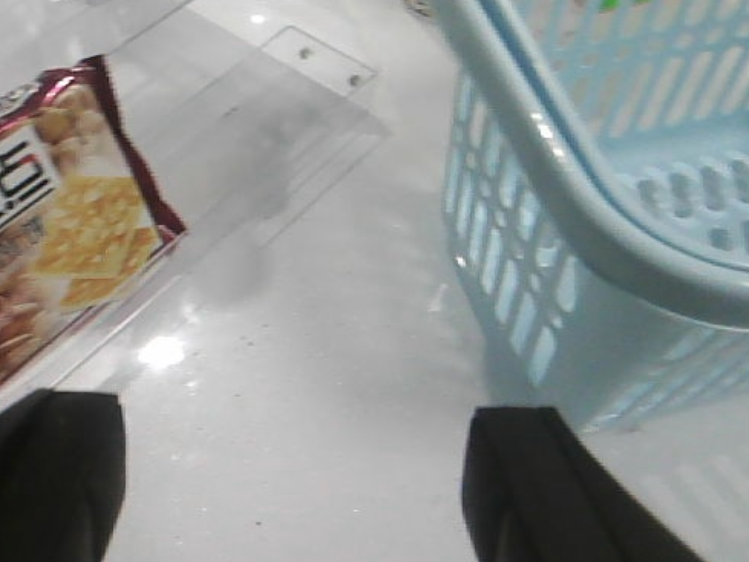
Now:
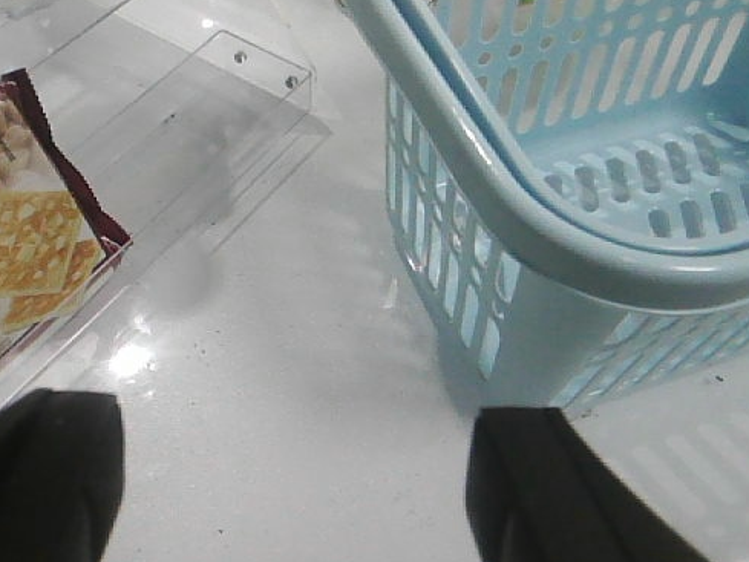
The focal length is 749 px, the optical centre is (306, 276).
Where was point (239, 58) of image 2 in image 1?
[304, 55]
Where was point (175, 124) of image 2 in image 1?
[235, 118]
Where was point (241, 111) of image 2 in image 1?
[301, 108]
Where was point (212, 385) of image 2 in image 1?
[259, 377]
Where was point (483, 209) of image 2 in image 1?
[556, 212]
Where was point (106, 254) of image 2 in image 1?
[162, 243]
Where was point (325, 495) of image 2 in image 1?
[366, 494]
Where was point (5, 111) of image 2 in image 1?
[81, 95]
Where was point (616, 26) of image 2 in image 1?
[694, 40]
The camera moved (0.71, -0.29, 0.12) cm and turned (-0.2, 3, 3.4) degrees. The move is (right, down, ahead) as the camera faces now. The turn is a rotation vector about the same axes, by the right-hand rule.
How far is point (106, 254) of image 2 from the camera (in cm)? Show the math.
Same point in image 1: (162, 243)
Lens distortion: small
With the camera's turn undone = (162, 243) rotated by (0.2, -3, -3.4) degrees = (119, 250)
Shift in x = 119 - 106 = 13 px
Pixels from centre = 119 - 306 = -187 px
Depth = (focal length * move right - pixels from centre * move ahead) / shift = (749 * 0.71 - (-187) * 0.12) / 13 = (531.79 - (-22.44)) / 13 = 554.23 / 13 = 42.6 cm
